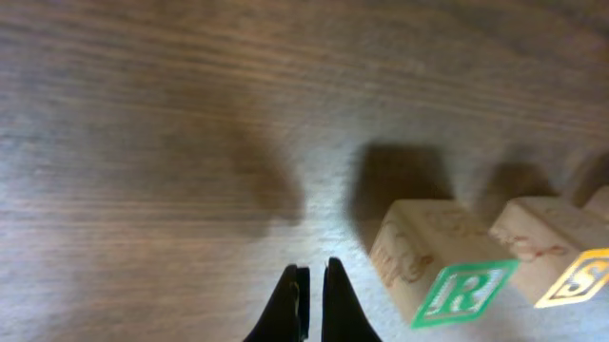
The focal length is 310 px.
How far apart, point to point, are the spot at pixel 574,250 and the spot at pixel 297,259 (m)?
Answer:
0.095
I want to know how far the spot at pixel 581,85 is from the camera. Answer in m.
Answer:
0.106
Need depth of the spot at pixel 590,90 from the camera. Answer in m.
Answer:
0.108
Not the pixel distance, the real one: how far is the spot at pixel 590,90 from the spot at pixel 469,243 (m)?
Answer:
0.072
